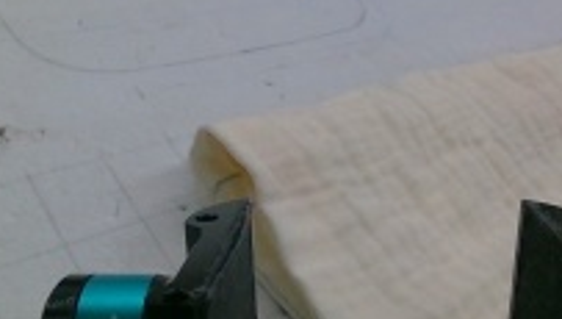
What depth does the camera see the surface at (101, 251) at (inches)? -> 5.9 inches
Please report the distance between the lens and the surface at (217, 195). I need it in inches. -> 6.7 inches
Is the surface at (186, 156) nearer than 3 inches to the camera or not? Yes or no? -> no
